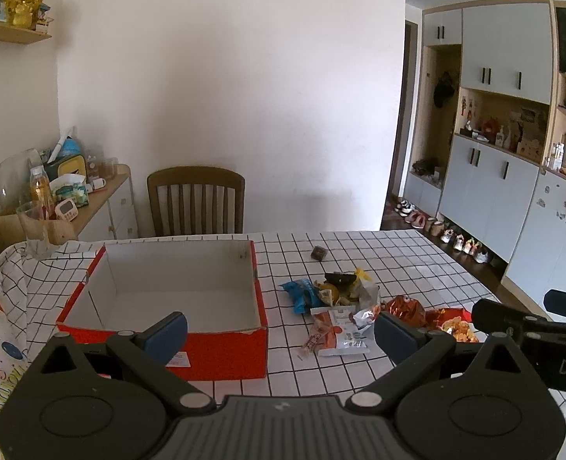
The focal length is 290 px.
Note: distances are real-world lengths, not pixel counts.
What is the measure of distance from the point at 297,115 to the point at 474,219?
1.80m

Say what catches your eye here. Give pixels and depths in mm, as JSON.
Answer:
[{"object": "cluttered sideboard", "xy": [101, 202], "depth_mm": 812}, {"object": "table", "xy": [382, 257], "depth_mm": 650}, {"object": "wooden chair", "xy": [195, 201], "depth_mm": 1227}]

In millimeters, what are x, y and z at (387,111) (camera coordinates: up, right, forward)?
(571, 497, 1249)

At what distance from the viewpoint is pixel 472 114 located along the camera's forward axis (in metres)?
2.12

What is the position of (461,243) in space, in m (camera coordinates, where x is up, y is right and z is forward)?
(-0.097, 1.534, 2.179)

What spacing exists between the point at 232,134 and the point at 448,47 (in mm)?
2436

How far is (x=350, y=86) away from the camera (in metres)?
1.17

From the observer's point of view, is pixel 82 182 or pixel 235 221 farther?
pixel 235 221

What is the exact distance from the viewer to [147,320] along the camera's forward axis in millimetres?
424

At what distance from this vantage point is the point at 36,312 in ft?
1.27

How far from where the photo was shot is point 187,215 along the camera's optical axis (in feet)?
4.08

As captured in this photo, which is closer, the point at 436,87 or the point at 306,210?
the point at 306,210

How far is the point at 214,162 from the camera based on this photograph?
47.53 inches

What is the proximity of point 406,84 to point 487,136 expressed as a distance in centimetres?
106.0

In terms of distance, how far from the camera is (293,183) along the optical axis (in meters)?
1.32

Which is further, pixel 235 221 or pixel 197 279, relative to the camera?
pixel 235 221

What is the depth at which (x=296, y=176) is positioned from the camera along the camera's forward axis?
1.31 metres

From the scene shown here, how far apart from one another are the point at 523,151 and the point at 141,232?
2.64 m
